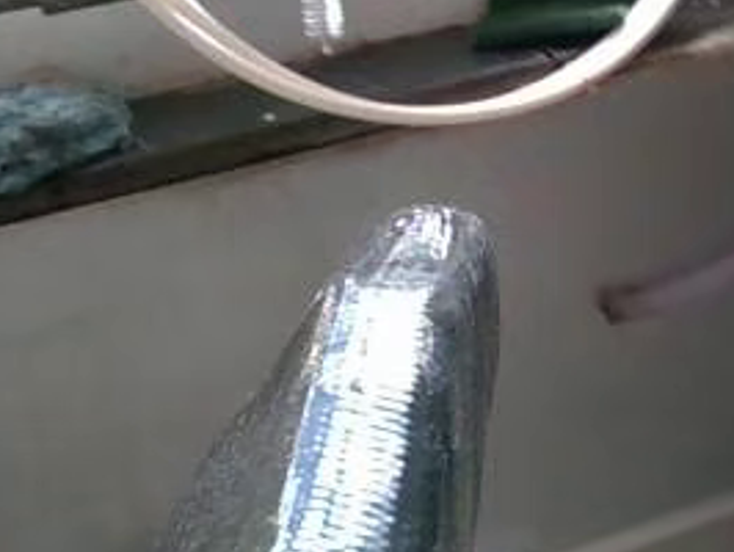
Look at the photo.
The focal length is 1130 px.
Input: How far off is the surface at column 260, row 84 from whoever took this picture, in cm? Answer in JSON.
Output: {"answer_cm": 35.5}
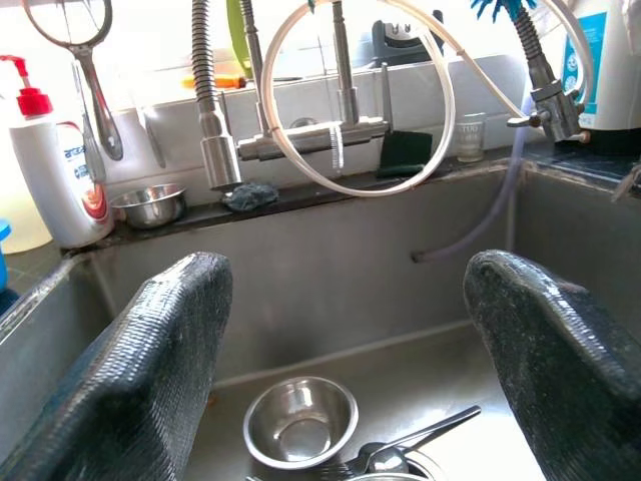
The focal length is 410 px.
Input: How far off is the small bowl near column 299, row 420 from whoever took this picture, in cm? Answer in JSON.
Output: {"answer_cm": 44.9}
